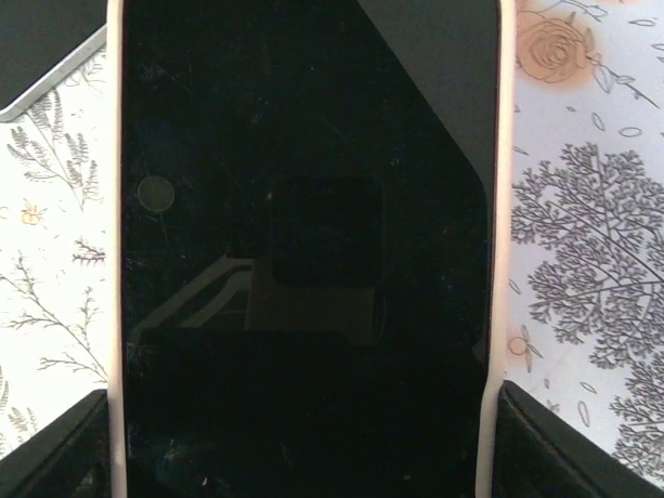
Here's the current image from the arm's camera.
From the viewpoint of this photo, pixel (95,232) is 0.202 meters away.
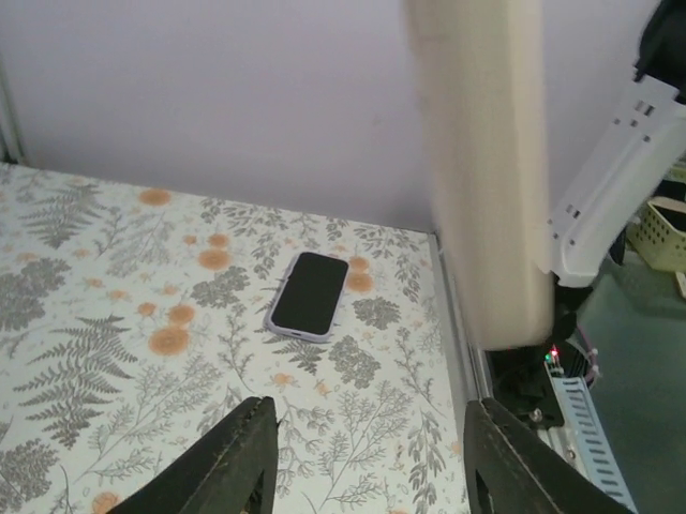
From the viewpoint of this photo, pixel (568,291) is 0.455 meters away.
